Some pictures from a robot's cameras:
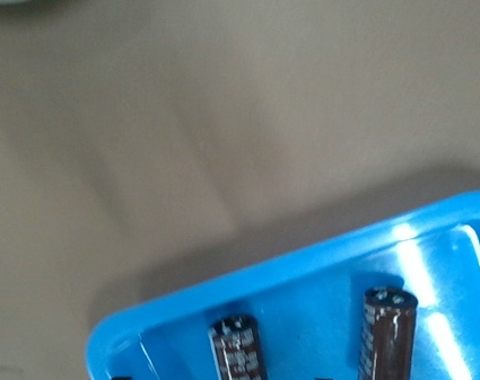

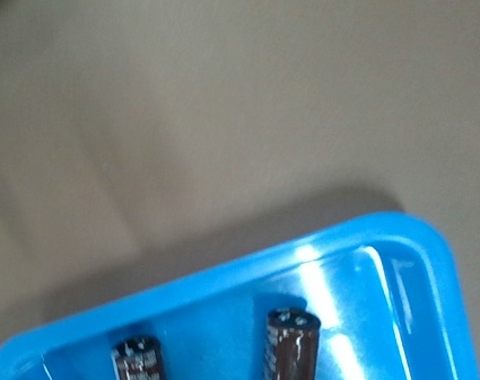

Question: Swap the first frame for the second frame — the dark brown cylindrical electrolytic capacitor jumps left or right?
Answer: left

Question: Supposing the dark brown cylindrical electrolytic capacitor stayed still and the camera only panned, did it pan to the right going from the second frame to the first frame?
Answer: no

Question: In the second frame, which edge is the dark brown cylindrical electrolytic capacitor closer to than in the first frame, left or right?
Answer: left

